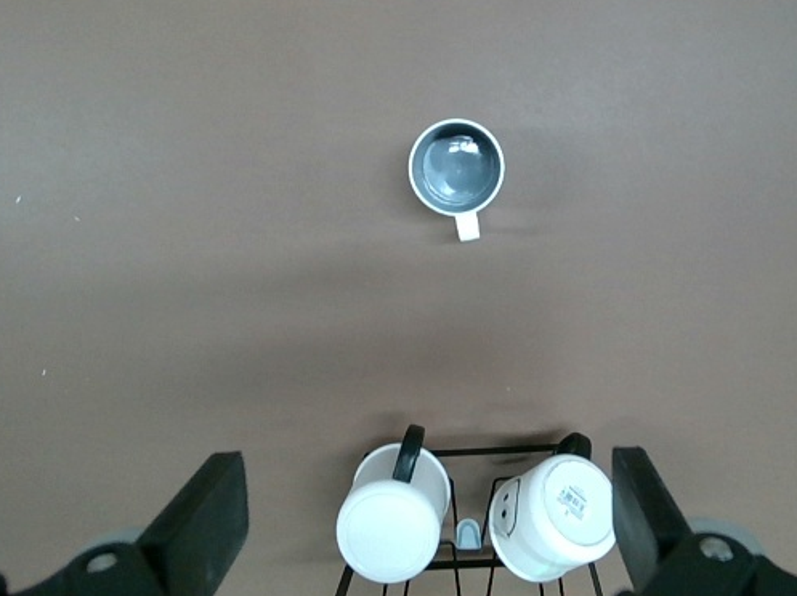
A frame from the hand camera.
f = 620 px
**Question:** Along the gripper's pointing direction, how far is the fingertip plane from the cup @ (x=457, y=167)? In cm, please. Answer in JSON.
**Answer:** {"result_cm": 44.2}

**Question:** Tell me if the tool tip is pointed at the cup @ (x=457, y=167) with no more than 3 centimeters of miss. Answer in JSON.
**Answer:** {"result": false}

